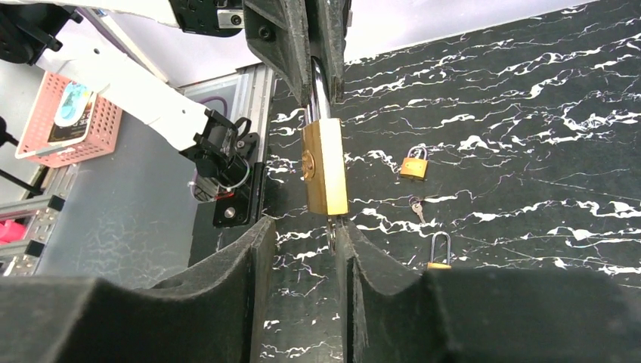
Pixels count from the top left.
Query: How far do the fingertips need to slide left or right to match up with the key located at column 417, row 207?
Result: 15.4 centimeters to the right.
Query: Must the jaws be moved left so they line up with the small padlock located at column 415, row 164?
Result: No.
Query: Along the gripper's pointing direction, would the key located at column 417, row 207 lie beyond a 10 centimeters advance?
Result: Yes.
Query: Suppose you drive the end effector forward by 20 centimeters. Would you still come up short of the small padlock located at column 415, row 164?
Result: Yes.
